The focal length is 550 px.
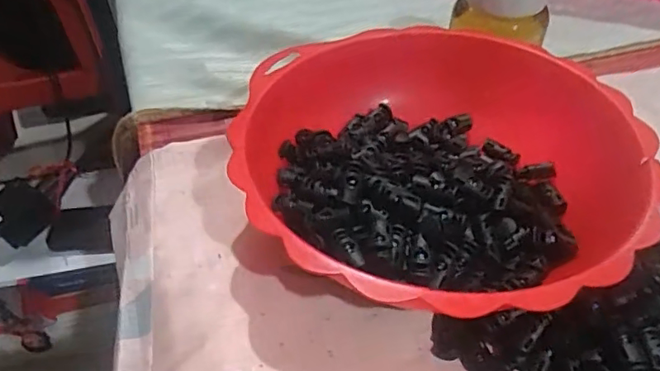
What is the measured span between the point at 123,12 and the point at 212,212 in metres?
0.31

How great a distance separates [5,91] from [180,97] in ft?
1.59

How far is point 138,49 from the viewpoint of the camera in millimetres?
533

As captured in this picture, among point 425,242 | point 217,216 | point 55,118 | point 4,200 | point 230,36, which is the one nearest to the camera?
point 425,242

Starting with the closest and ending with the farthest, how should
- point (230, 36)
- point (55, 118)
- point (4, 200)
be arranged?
point (230, 36) → point (4, 200) → point (55, 118)

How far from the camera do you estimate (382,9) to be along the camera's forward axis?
607mm

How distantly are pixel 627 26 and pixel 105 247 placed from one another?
688 mm

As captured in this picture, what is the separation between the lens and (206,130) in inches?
17.65

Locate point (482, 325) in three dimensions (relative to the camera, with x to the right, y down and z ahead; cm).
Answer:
(8.5, 7.9, 30.6)

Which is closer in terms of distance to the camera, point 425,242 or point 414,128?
point 425,242

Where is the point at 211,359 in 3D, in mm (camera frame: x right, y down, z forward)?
(-65, 95, 300)

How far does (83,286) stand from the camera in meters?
0.76

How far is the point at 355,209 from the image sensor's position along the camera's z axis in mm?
309

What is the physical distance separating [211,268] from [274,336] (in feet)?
0.21

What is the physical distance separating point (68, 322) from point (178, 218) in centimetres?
55.2

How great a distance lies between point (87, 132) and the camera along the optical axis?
1.23 m

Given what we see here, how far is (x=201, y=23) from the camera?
1.801ft

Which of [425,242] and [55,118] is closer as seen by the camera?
[425,242]

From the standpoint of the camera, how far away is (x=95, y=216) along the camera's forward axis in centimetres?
78.6

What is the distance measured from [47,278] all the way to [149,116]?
1.348 ft

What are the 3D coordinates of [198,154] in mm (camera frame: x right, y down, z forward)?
(-99, -23, 419)

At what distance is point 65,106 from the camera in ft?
3.98

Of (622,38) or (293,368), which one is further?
(622,38)
